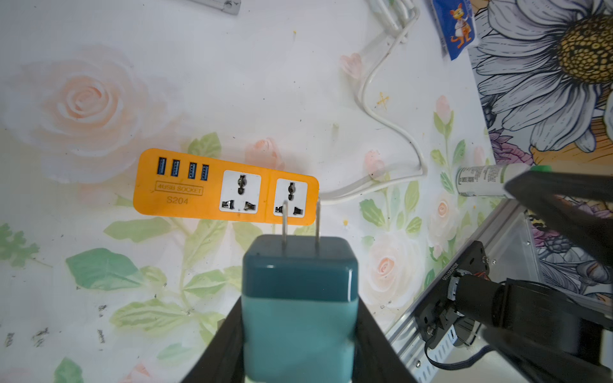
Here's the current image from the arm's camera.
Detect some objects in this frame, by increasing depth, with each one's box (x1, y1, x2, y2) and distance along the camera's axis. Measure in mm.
1. orange power strip: [133, 149, 319, 226], 173 mm
2. white power plug: [219, 170, 261, 214], 197 mm
3. white power plug: [274, 178, 307, 218], 220 mm
4. blue snack packet: [431, 0, 475, 60], 351 mm

